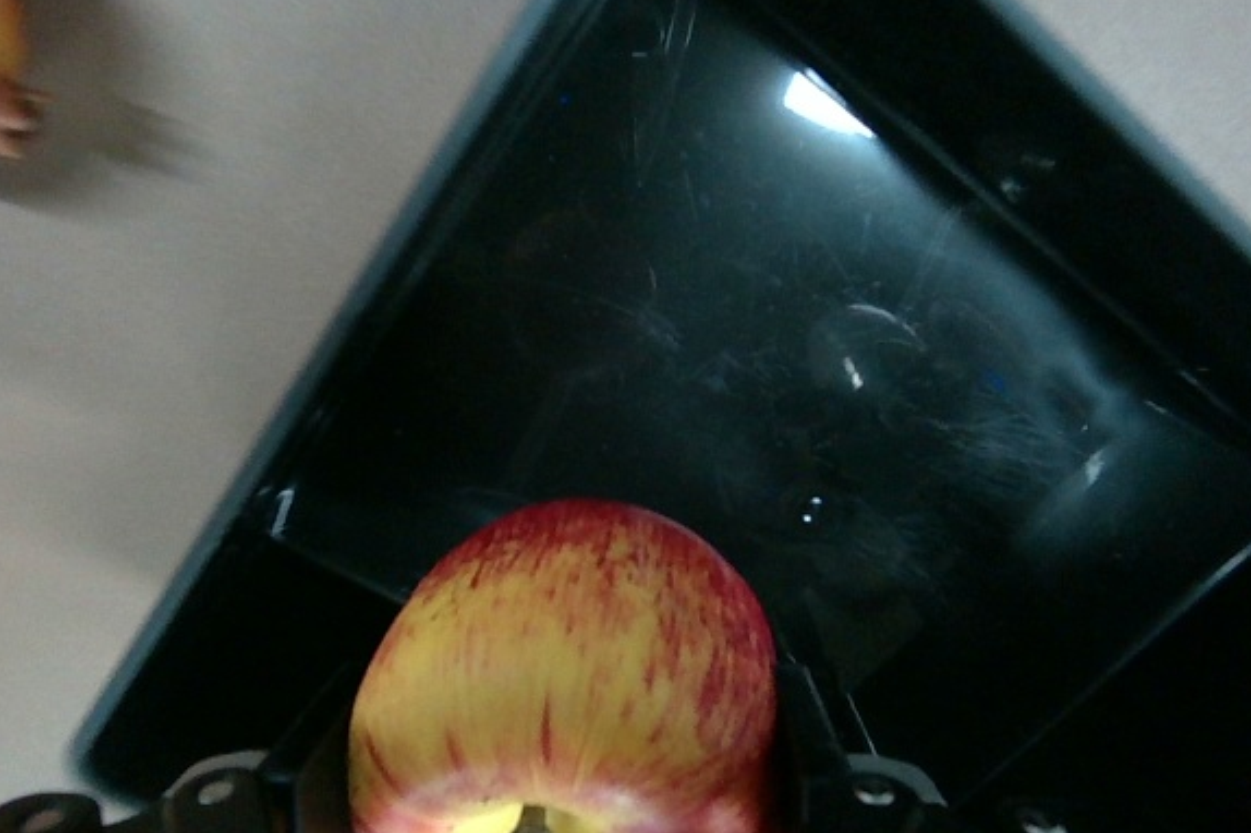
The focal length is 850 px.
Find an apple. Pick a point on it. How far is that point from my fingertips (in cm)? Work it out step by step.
Where the fingertips would meet: pixel (573, 725), depth ≈ 16.4 cm
Apple: pixel (565, 714), depth ≈ 11.0 cm
Ahead = object depth - fingertip depth = 11.0 - 16.4 = -5.4 cm
Right of the fingertips ≈ 0.2 cm
Down from the fingertips ≈ -2.2 cm
Total distance = √(ahead² + right² + down²) = √((-5.4)² + 0.2² + (-2.2)²) = 5.8 cm
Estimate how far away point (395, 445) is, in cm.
27.1
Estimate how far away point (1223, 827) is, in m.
0.281
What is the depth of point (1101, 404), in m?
0.280
